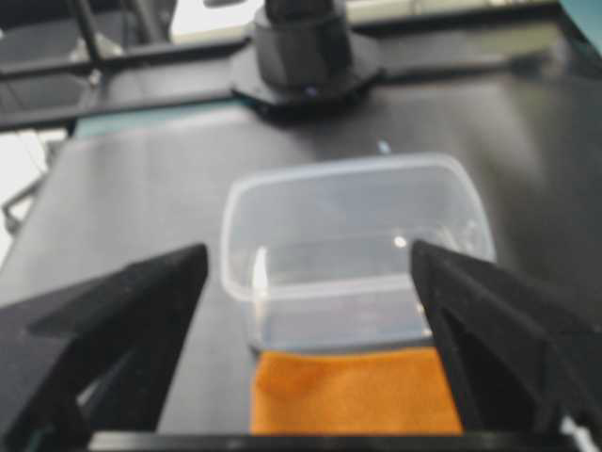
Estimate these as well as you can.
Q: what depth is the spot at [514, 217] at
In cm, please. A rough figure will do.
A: 53 cm
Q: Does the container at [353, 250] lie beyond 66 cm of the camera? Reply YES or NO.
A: NO
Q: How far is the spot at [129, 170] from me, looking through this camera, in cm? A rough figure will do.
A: 63 cm
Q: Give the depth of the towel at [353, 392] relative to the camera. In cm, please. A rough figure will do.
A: 40 cm
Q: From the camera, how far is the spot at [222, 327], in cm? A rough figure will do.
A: 47 cm
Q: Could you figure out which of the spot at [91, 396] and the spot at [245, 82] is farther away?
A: the spot at [245, 82]
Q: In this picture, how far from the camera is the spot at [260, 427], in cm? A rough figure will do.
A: 40 cm
